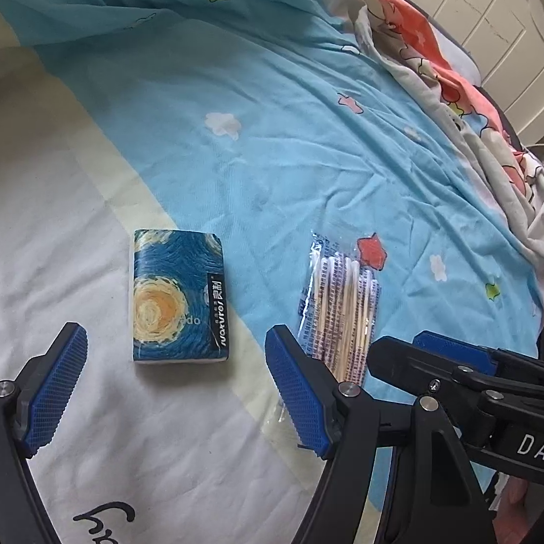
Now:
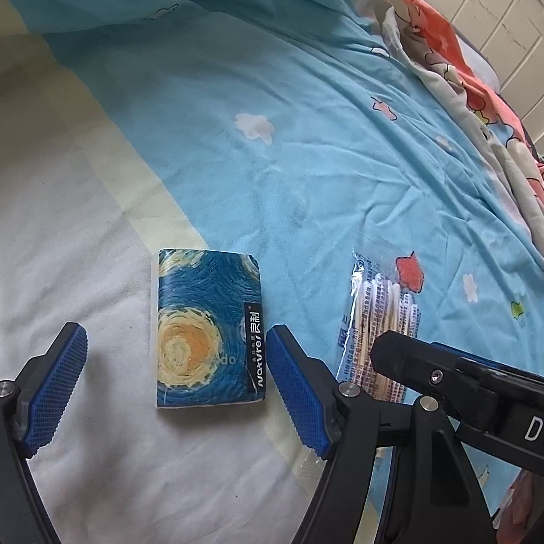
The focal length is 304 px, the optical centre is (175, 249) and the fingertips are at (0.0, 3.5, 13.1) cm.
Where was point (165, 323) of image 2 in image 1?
[139, 289]
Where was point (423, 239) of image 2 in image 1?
[386, 222]
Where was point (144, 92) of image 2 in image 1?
[123, 96]
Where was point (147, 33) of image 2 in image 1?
[127, 41]
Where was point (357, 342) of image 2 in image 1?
[315, 311]
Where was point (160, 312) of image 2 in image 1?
[135, 281]
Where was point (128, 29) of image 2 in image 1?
[109, 38]
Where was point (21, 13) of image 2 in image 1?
[14, 27]
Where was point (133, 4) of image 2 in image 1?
[113, 15]
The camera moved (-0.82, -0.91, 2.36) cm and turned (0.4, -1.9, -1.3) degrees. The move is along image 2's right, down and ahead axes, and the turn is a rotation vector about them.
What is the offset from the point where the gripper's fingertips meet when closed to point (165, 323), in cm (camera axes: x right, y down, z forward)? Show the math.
In image 1: (139, 289)
Lens distortion: small
With the camera's turn undone = (139, 289) rotated by (-0.4, 1.9, 1.3) degrees = (148, 290)
Shift in y = 290 - 323 = -33 px
Pixels from centre = 290 - 249 = 41 px
Depth = (focal length * move down - pixels from centre * move ahead) / shift = (304 * (-0.91) - 41 * 2.36) / (-33) = (-276.64 - 96.76) / (-33) = -373.4 / (-33) = 11.3 cm
Right of the camera = (x - centre x) * depth / focal length = (165 - 175) * 11.3 / 304 = -0.4 cm
Down from the camera = (y - centre y) * depth / focal length = (323 - 249) * 11.3 / 304 = 2.8 cm
From the fingertips = (right, down, depth) - fingertips = (-0.4, 2.8, 11.3) - (0.0, 3.5, 13.1) = (-0.4, -0.7, -1.8) cm
Would closing now pinch that exact spot? maybe
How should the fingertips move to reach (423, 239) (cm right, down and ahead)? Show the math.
In image 1: (386, 222)
Lens distortion: too large to triangulate
Depth ~ 16.6 cm
Right of the camera ~ 18.0 cm
Down from the camera ~ -0.7 cm
From the fingertips = (right, down, depth) - fingertips = (18.0, -0.7, 16.6) - (0.0, 3.5, 13.1) = (18.0, -4.2, 3.5) cm
Would closing now pinch that exact spot? no
